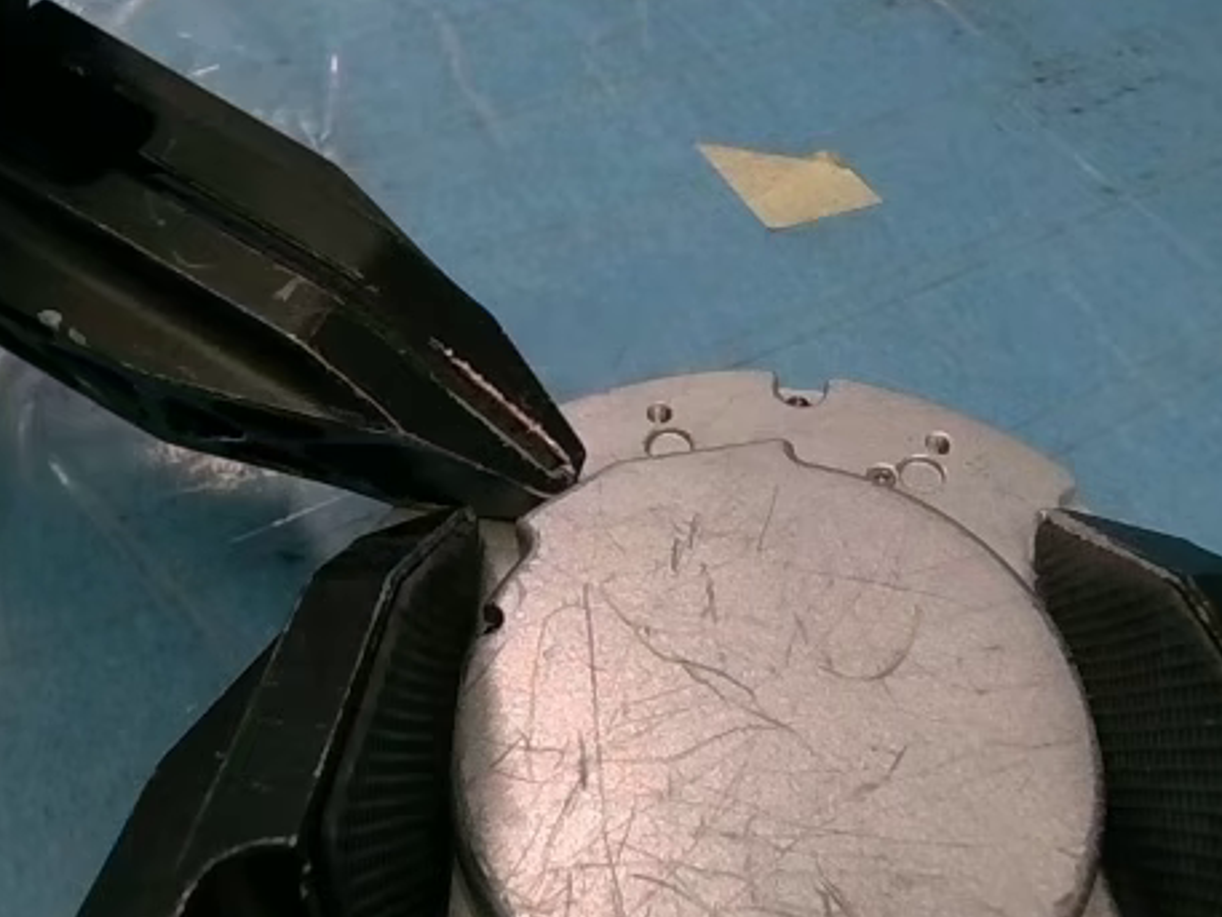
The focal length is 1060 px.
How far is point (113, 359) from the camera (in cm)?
9.7
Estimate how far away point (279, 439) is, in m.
0.104
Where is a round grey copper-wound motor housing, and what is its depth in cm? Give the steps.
Pixel: (782, 811)
Endpoints: (458, 721), (1086, 721)
Apparent span = 1086 - 458 = 628 px
True span ≈ 5.2 cm
Depth = focal length * true span / apparent span = 1060 * 5.2 / 628 = 8.8 cm
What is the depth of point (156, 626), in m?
0.146
